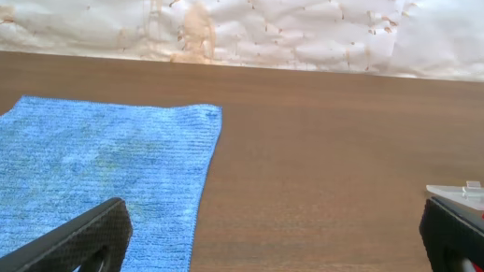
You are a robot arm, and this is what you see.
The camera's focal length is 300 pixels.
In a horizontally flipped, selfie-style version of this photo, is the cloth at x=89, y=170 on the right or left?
Right.
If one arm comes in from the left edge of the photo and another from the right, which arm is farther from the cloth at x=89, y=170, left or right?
Right.
